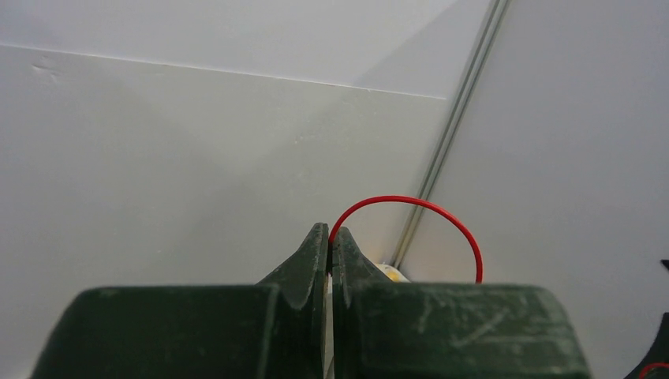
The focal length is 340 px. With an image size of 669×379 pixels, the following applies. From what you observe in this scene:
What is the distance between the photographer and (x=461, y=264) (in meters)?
0.95

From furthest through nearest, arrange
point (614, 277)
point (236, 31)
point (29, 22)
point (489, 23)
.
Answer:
point (489, 23), point (614, 277), point (236, 31), point (29, 22)

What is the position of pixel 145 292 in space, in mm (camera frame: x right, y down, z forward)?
(-19, 10, 34)

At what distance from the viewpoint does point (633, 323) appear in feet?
2.12

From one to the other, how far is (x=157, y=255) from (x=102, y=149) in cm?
23.4

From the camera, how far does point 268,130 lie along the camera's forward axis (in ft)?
2.14

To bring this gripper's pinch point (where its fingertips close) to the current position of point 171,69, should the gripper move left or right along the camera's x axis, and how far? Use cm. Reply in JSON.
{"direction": "left", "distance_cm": 24.4}

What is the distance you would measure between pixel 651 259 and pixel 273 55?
2.542 ft

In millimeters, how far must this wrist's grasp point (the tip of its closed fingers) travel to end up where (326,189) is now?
665

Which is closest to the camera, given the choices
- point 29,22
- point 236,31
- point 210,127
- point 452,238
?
point 29,22

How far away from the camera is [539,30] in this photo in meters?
0.74

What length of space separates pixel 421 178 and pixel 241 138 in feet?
1.86

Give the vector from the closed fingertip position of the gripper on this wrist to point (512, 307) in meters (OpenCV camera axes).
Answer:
(0.020, -0.006, -0.116)

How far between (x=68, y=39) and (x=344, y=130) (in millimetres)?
489

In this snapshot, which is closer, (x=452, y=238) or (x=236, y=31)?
(x=236, y=31)

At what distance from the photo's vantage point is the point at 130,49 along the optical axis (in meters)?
0.47

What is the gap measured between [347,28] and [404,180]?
1.498 feet

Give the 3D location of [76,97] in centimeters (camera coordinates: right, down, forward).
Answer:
(-35.7, -13.0, 46.7)

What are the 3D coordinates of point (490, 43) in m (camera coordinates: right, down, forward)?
(0.382, -0.364, 0.828)

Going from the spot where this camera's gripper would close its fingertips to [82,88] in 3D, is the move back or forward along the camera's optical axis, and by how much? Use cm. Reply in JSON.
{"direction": "forward", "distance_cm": 31.5}

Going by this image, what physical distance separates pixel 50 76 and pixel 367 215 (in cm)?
72.5

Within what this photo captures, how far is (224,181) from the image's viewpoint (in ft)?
2.15

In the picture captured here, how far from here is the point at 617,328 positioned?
2.183 feet

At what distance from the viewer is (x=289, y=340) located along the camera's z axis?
50mm

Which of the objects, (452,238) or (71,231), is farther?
(452,238)

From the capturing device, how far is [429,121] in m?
0.89

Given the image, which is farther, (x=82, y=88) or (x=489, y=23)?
(x=489, y=23)
